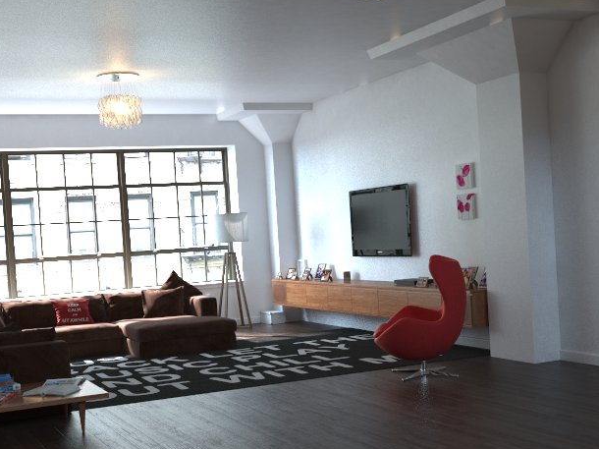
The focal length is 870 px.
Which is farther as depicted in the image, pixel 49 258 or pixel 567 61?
pixel 49 258

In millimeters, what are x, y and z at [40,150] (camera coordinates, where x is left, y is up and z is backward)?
(3438, 978, -11504)

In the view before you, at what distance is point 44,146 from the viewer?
11238mm

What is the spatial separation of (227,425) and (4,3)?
3.30 meters

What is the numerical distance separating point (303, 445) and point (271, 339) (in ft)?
17.1

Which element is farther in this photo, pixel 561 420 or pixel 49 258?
pixel 49 258

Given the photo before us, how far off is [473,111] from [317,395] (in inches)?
139

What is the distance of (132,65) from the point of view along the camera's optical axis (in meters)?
8.48

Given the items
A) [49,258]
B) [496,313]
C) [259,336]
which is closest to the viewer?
[496,313]

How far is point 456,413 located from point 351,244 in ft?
17.5

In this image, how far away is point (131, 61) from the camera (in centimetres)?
829

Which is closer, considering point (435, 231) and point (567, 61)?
point (567, 61)

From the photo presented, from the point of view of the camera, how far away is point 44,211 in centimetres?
1154

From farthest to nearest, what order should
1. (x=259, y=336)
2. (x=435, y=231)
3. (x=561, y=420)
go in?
(x=259, y=336)
(x=435, y=231)
(x=561, y=420)

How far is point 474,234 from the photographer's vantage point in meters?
8.81

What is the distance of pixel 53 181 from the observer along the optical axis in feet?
38.2

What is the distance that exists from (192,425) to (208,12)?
10.2ft

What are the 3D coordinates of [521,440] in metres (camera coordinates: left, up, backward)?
(-1.28, -1.25, -5.03)

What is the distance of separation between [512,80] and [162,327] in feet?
14.6

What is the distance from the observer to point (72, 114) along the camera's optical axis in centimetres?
1139

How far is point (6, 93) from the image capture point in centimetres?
956

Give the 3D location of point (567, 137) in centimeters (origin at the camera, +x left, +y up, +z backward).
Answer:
(-230, 75, -761)

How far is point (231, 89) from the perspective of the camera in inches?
406
